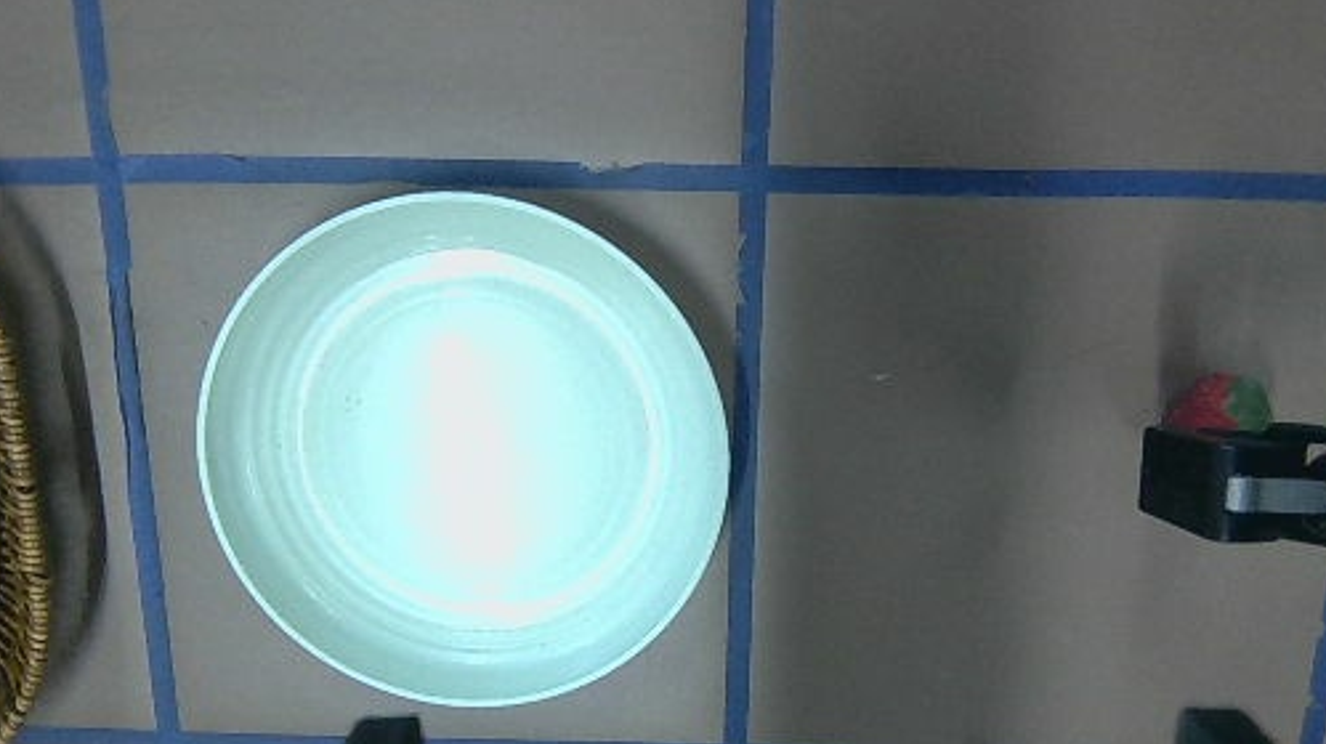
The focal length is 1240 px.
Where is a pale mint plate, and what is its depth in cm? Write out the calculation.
Pixel: (463, 423)
Opposite edges: (197, 450), (726, 450)
Size in the image = 726 - 197 = 529 px
Physical size: about 19.6 cm
Depth = focal length * physical size / size in the image = 1240 * 19.6 / 529 = 45.9 cm
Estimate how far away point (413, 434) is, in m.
0.475
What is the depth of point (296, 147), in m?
0.453
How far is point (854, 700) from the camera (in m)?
0.512
